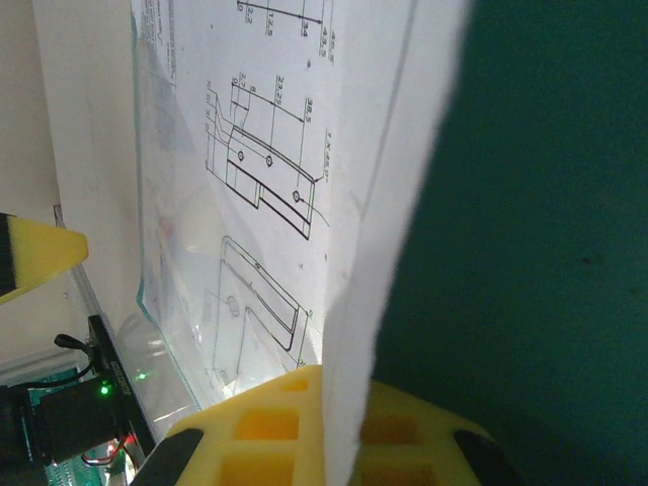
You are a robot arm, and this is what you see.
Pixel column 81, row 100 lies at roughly 12 inches from the camera.
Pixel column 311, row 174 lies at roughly 4 inches from the camera.
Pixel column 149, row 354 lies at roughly 11 inches from the camera.
